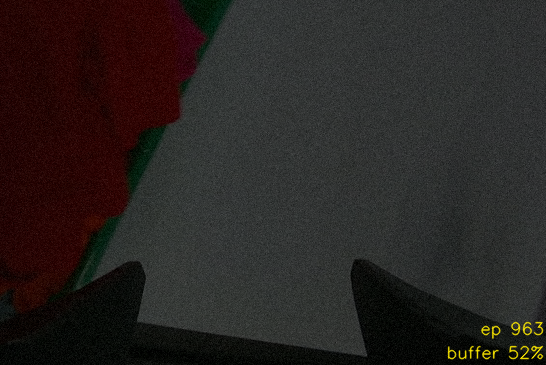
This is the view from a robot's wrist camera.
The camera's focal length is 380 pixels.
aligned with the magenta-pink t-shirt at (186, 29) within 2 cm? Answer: no
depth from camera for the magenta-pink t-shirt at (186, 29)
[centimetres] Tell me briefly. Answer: About 28.1 cm from the camera.
